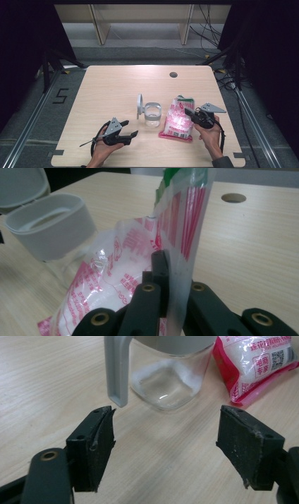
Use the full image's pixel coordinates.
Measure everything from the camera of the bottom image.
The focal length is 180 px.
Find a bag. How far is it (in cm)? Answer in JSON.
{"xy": [258, 346], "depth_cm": 20.7}
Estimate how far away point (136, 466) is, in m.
0.148
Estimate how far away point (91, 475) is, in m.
0.068
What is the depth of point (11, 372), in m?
0.229
